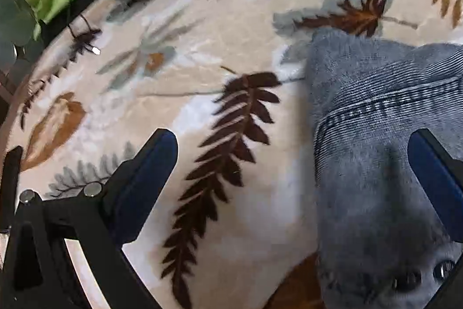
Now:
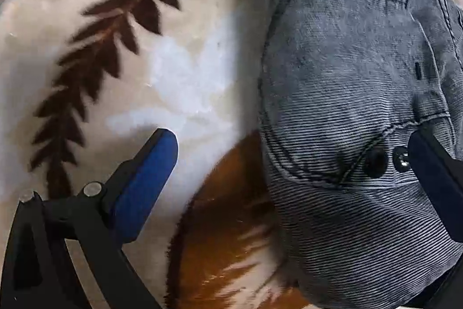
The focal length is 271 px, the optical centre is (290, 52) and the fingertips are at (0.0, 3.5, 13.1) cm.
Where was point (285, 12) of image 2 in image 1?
[319, 160]
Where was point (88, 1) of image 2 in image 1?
[187, 169]
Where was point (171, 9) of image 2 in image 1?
[248, 164]
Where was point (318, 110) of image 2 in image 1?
[348, 241]
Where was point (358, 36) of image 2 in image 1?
[388, 162]
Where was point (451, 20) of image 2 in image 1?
out of view
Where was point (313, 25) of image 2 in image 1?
[336, 170]
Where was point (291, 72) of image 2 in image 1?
[325, 213]
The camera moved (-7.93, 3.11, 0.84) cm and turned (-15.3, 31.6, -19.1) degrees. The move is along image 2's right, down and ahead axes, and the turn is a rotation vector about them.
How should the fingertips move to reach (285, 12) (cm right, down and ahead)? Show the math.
Same point in image 1: (319, 160)
Lens distortion: small
Corrected for the turn = (319, 160) rotated by (15.3, -31.6, 19.1) degrees = (137, 68)
Shift in x = 137 - 285 = -148 px
Pixels from centre = 137 - 290 = -153 px
Depth = (focal length * move right - pixels from centre * move ahead) / shift = (271 * (-7.93) - (-153) * 0.84) / (-148) = (-2149.03 - (-128.52)) / (-148) = -2020.51 / (-148) = 13.7 cm
Right of the camera = (x - centre x) * depth / focal length = (285 - 290) * 13.7 / 271 = -0.3 cm
Down from the camera = (y - centre y) * depth / focal length = (12 - 52) * 13.7 / 271 = -2.0 cm
Offset = (right, down, depth) - fingertips = (-0.3, -2.0, 13.7) - (0.0, 3.5, 13.1) = (-0.3, -5.5, 0.6) cm
Between the fingers? no
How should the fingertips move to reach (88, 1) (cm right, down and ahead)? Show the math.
Same point in image 1: (187, 169)
Lens distortion: too large to triangulate
Estimated depth ≈ 12.2 cm
Right of the camera ≈ -11.7 cm
Down from the camera ≈ -2.9 cm
Offset = (right, down, depth) - fingertips = (-11.7, -2.9, 12.2) - (0.0, 3.5, 13.1) = (-11.7, -6.4, -0.9) cm
Between the fingers? no
